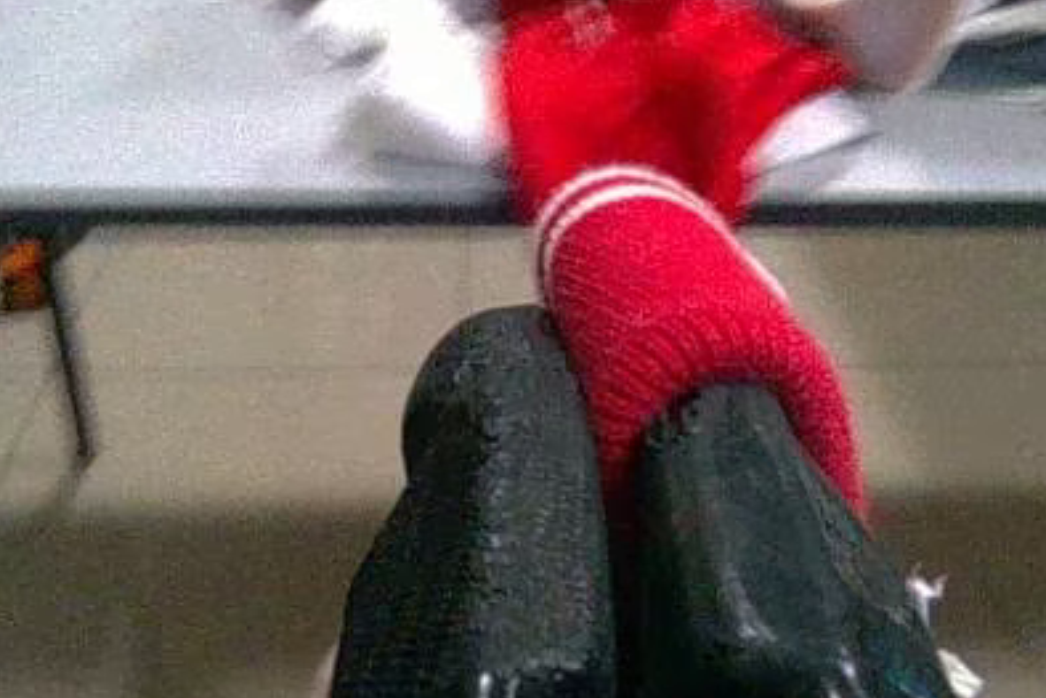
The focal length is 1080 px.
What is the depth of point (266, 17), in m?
0.501
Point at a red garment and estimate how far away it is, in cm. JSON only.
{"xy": [670, 75], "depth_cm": 36.0}
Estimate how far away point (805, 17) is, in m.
0.412
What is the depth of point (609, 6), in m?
0.422
